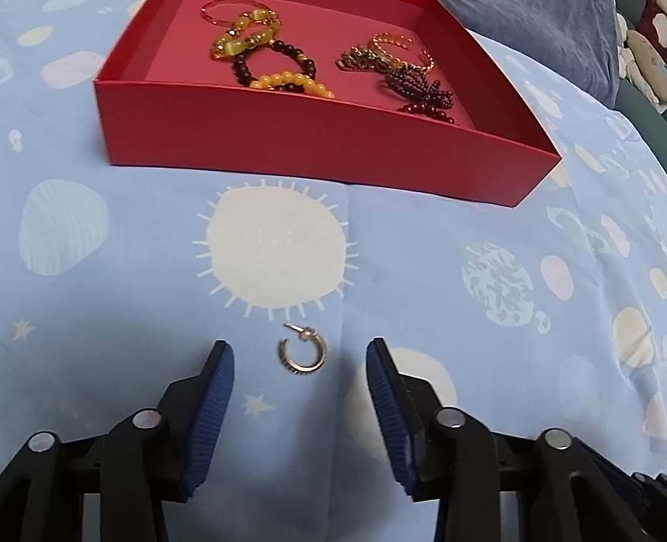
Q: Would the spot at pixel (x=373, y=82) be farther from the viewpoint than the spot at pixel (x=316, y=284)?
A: yes
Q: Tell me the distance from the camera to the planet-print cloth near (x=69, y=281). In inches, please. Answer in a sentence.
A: The planet-print cloth near (x=69, y=281) is at a depth of 4.6 inches.
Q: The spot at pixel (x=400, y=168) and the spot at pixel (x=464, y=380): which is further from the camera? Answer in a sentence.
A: Of the spot at pixel (x=400, y=168) and the spot at pixel (x=464, y=380), the camera is farther from the spot at pixel (x=400, y=168).
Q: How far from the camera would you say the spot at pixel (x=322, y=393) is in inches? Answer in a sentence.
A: The scene depth at the spot at pixel (x=322, y=393) is 5.2 inches.
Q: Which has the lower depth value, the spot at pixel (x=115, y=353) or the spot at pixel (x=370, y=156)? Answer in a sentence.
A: Between the spot at pixel (x=115, y=353) and the spot at pixel (x=370, y=156), the one more in the foreground is the spot at pixel (x=115, y=353).
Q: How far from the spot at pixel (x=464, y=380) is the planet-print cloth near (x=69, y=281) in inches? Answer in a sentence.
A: The 3D distance between the planet-print cloth near (x=69, y=281) and the spot at pixel (x=464, y=380) comes to 6.7 inches.
